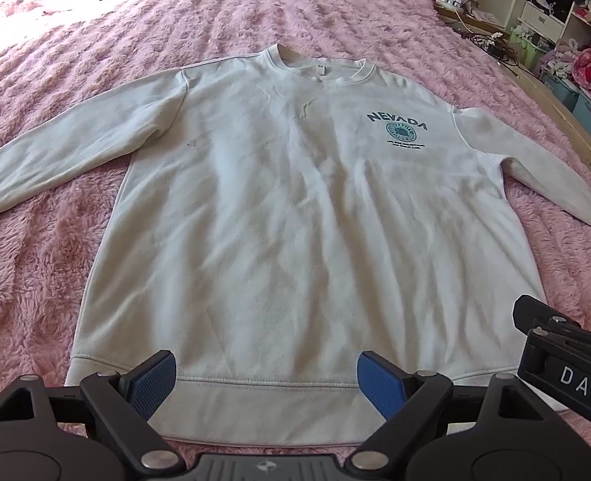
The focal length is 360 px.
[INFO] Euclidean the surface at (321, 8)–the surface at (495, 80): 533 mm
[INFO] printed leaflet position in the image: no printed leaflet in view
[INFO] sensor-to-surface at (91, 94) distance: 463 mm
